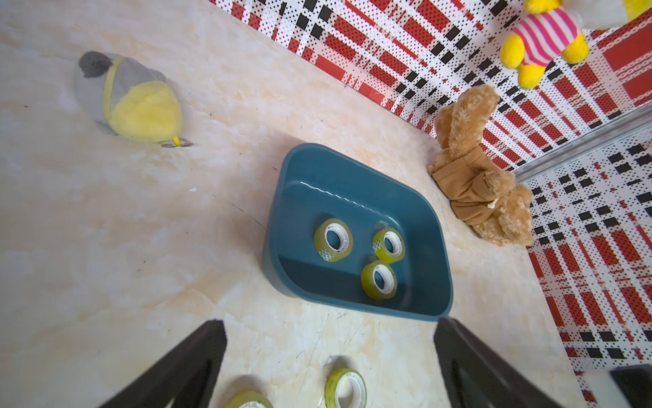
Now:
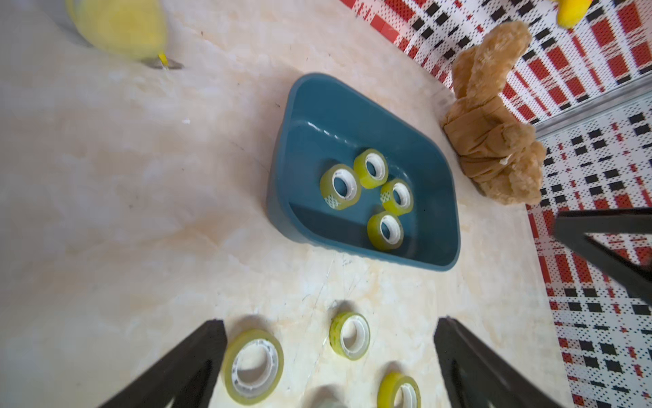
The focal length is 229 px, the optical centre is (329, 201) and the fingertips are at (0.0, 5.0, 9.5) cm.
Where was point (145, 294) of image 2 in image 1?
[144, 358]
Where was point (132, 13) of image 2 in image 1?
[154, 110]
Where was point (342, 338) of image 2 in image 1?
[338, 398]
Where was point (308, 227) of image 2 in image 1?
[299, 284]
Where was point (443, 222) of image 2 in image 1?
[436, 270]
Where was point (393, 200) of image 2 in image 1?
[385, 248]
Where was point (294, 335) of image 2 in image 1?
[288, 396]
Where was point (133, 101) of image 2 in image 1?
[148, 176]
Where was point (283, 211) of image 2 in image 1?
[275, 269]
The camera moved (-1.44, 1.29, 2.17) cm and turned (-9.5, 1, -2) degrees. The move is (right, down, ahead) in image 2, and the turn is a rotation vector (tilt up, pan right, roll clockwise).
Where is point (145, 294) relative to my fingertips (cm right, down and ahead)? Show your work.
Match in image 1: (144, 358)
Lens distortion: small
Corrected for the turn = (144, 358) rotated by (9.5, -1, 2) degrees = (150, 303)
Parallax in y = 303 - 294 = 9 px, too small to triangulate
Depth by eye ≈ 16.5 cm
Right of the camera ≈ -13.3 cm
Down from the camera ≈ 6.3 cm
Offset = (right, down, depth) - fingertips = (-13.3, 6.3, 16.5) - (0.0, 5.0, 9.5) = (-13.3, 1.3, 7.0) cm
Between the fingers? no
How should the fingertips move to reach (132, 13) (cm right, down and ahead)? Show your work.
Match in image 1: (154, 110)
Lens distortion: small, but non-square pixels can throw off triangulation
Depth by eye ≈ 16.5 cm
Right of the camera ≈ -14.2 cm
Down from the camera ≈ -12.7 cm
Offset = (right, down, depth) - fingertips = (-14.2, -12.7, 16.5) - (0.0, 5.0, 9.5) = (-14.2, -17.7, 7.0) cm
Between the fingers? no
